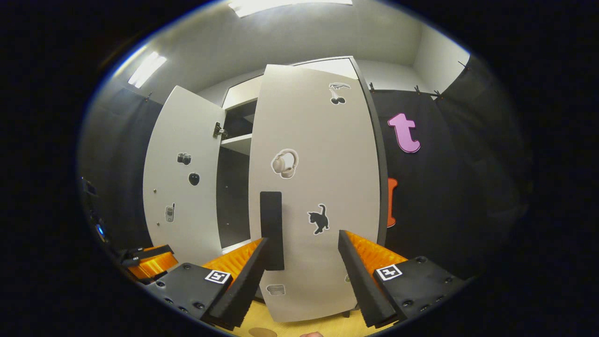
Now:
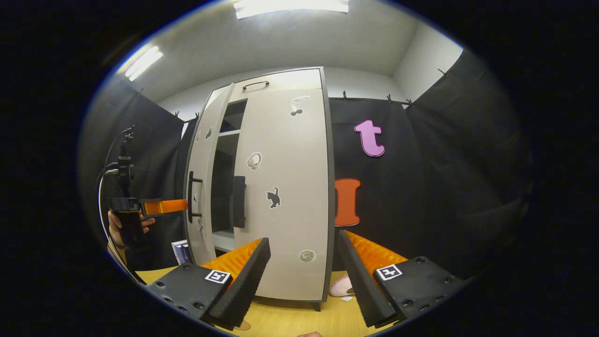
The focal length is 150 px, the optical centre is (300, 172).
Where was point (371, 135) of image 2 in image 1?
[406, 129]
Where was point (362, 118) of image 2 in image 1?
[394, 111]
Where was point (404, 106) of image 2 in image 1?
[433, 98]
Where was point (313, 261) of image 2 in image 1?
hidden
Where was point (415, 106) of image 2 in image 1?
[444, 98]
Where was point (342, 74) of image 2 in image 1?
[362, 65]
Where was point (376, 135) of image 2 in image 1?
[410, 129]
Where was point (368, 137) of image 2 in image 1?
[403, 132]
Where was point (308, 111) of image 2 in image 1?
[349, 100]
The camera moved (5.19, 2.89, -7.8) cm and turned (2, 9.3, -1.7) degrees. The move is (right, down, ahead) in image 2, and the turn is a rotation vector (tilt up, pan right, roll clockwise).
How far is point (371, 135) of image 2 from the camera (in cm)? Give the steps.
Same point in image 1: (406, 129)
Lens distortion: too large to triangulate
Depth by eye ≈ 90.4 cm
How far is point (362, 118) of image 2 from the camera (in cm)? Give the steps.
Same point in image 1: (394, 111)
Lens distortion: too large to triangulate
Depth by eye ≈ 95.0 cm
